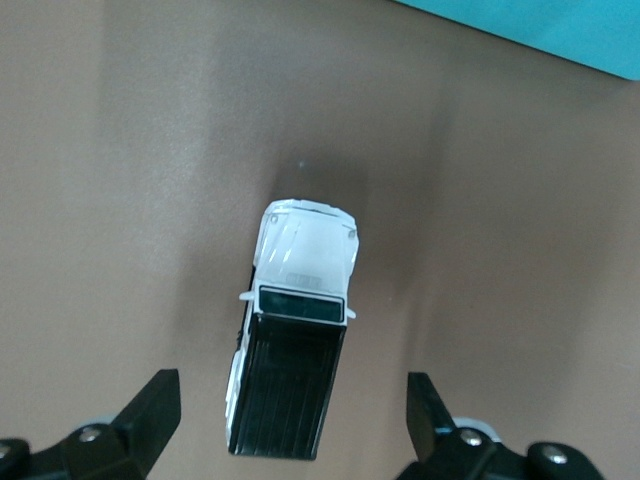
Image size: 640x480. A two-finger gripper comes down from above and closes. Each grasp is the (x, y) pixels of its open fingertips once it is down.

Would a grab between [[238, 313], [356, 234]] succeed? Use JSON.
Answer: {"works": false, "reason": "slips"}

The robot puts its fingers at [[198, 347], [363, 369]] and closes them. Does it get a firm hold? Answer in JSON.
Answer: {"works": true}

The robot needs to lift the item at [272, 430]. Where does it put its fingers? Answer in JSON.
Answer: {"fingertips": [[216, 301], [352, 328]]}

